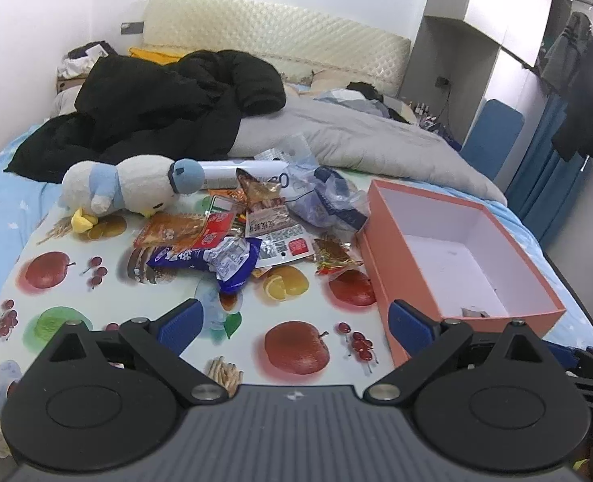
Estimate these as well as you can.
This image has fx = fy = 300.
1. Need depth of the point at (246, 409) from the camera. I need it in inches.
2.2 in
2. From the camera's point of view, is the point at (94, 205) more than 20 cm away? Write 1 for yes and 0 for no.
1
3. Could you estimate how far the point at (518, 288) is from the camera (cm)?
46.8 cm
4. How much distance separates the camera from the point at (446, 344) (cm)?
7.9 cm
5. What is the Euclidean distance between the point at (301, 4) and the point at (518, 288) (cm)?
199.5 cm
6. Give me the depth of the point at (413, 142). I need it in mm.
1039 mm
